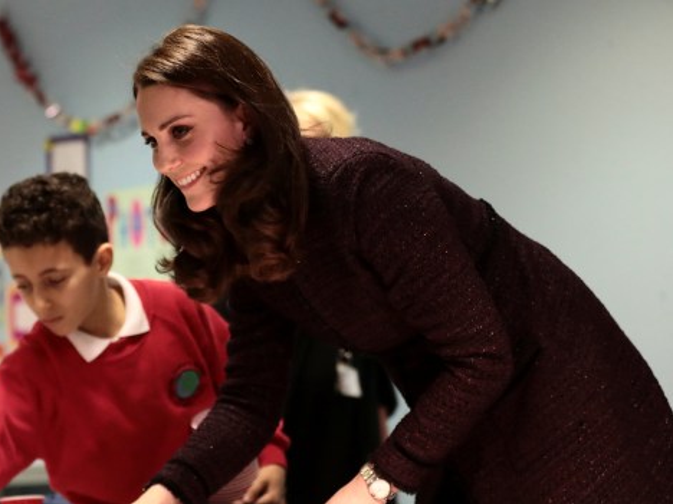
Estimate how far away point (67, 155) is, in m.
6.03
